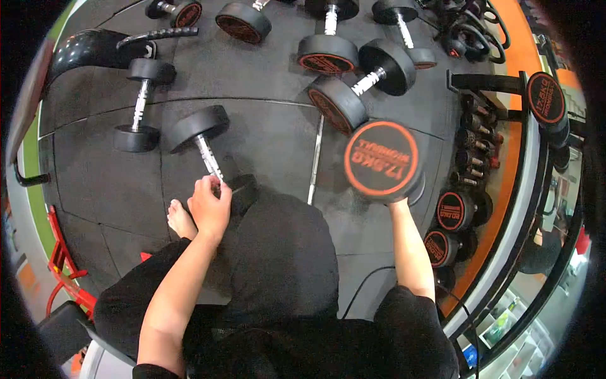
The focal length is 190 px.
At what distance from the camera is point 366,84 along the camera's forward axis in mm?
421

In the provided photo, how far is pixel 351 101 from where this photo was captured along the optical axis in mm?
366

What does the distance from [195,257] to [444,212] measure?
87.2cm

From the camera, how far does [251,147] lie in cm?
53.3

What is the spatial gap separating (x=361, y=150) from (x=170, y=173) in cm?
57.5

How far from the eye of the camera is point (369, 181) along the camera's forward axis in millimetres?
355

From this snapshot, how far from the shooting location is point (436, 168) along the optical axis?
63.2 cm

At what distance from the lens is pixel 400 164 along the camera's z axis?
1.057 ft

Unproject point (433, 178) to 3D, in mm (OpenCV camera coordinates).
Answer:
(539, -50, 650)

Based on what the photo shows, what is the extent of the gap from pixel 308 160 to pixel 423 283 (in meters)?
0.45

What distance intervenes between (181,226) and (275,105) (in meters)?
0.48

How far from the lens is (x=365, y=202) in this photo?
0.64 meters

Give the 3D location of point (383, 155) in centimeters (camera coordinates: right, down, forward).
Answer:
(16.0, -6.8, 34.9)

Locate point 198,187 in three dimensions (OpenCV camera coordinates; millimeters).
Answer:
(-234, -9, 401)

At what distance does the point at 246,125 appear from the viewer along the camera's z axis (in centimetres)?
52.5

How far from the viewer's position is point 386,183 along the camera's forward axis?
0.33m
